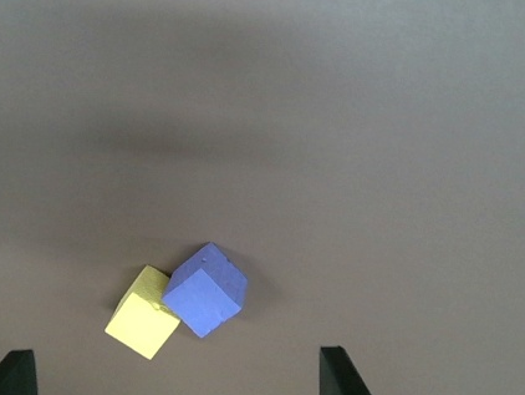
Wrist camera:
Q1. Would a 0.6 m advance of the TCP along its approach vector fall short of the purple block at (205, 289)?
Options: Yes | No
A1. No

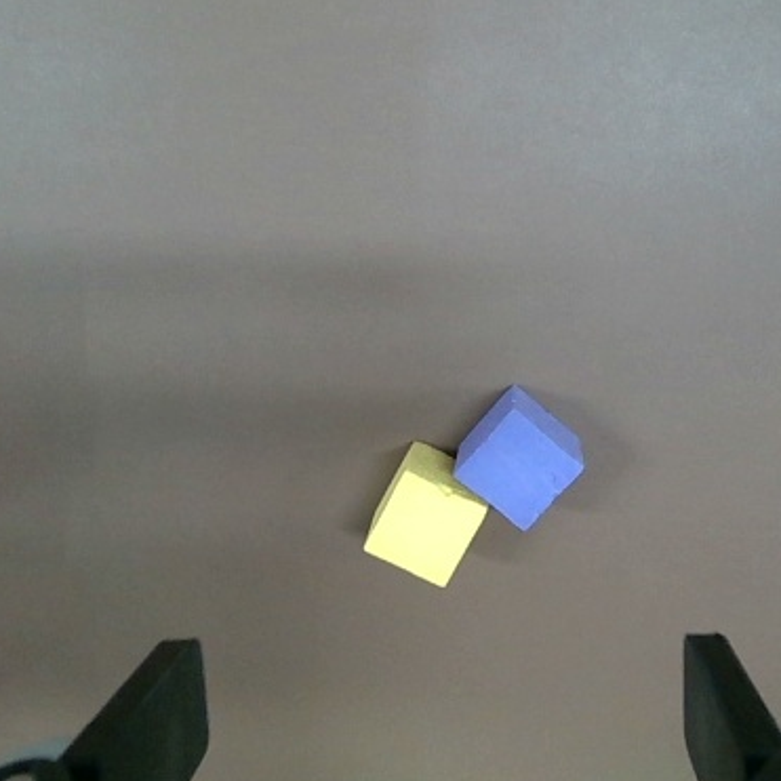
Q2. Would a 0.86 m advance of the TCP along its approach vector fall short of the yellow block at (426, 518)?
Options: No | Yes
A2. No

